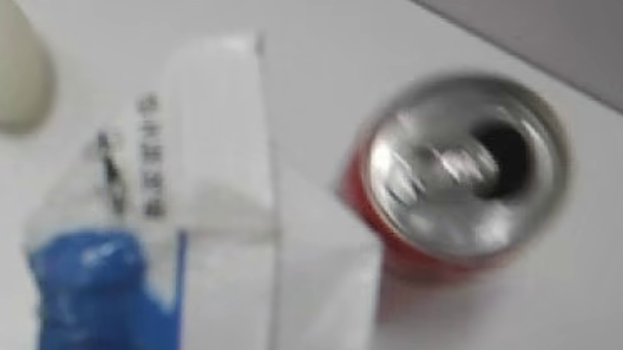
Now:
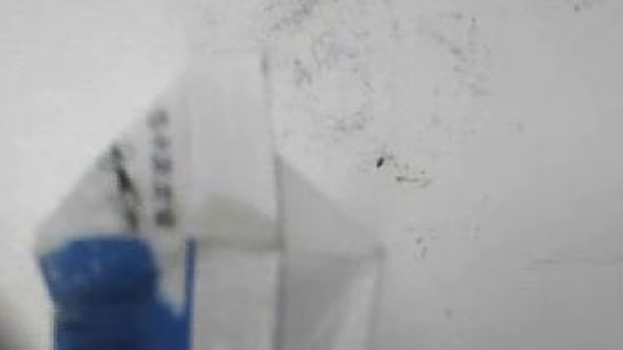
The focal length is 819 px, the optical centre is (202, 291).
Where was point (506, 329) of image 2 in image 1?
out of view
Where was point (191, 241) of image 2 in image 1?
moved
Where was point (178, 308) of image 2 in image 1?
moved
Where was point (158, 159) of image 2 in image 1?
moved
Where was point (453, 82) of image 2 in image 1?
out of view
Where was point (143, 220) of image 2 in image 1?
moved
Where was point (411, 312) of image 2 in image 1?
out of view
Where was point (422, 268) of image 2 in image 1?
out of view
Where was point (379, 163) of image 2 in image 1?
out of view
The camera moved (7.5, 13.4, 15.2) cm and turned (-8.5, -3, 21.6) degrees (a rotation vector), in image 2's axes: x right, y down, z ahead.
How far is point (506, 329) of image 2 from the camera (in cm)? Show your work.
In image 1: out of view, so can't triangulate
Depth ≈ 17.7 cm
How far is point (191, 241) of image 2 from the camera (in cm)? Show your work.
In image 1: it moved, so can't triangulate
Depth ≈ 7.8 cm
